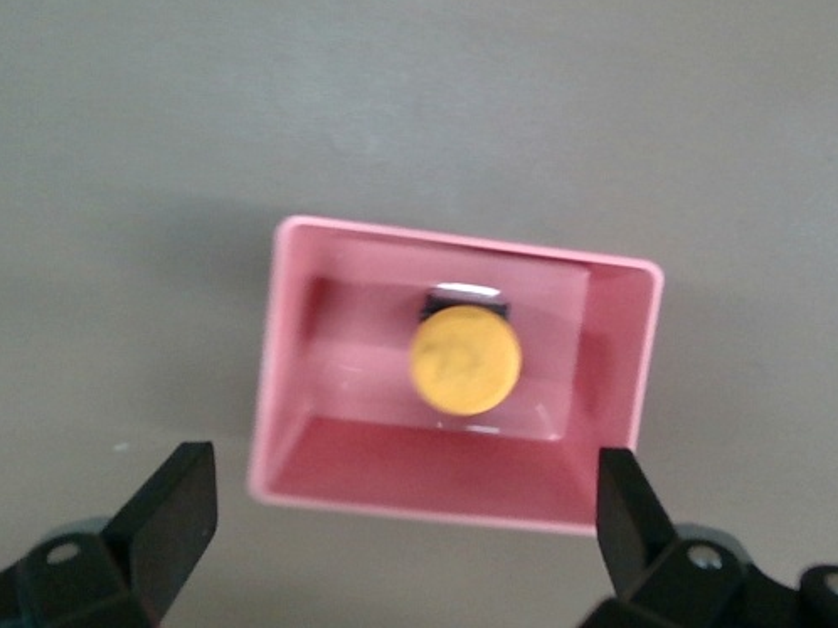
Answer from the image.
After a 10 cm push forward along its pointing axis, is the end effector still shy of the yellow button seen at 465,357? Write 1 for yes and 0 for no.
0

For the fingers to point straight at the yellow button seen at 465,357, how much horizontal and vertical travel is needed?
right 1.5 cm, up 0.6 cm

